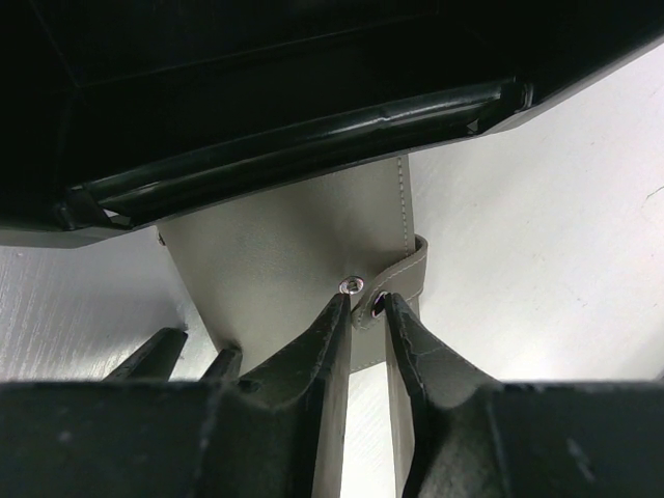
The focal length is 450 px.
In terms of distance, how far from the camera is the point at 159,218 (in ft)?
0.329

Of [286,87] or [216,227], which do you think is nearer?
[286,87]

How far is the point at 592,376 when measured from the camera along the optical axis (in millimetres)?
305

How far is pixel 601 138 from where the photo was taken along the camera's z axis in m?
0.174

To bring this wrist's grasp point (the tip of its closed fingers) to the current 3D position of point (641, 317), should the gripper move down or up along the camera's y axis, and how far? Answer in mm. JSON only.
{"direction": "down", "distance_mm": 28}

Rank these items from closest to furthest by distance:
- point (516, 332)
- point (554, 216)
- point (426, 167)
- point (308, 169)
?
point (308, 169), point (426, 167), point (554, 216), point (516, 332)

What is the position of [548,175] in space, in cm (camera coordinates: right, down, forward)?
(9.0, -3.0, 17.8)

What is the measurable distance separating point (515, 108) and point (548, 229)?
115 mm

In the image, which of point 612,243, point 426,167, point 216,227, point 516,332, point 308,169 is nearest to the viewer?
point 308,169

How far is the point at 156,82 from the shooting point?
0.114 m

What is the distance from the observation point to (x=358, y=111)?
9.6 centimetres

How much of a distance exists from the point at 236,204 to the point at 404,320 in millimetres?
58

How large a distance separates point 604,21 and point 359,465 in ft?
0.887

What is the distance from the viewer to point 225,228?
13.7cm

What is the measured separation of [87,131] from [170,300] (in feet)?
0.256

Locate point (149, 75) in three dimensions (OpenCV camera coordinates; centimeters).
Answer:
(-4.6, -4.4, 11.8)

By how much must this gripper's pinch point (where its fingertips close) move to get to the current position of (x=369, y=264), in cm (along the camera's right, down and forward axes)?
(0.2, -1.2, 0.8)

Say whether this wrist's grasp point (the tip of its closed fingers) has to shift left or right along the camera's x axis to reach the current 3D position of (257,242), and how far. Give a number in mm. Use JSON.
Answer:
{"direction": "left", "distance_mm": 34}

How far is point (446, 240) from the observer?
18.4cm

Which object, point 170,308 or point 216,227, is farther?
point 170,308

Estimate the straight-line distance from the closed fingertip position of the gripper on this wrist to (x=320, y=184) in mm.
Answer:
42

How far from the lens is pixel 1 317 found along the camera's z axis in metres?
0.149

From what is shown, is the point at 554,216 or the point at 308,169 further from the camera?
the point at 554,216

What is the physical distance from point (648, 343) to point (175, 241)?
32.8 centimetres

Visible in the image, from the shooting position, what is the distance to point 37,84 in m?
0.098

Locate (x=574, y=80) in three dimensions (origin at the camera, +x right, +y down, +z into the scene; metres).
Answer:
(0.049, -0.034, 0.086)

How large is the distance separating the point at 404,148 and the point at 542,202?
4.23 inches
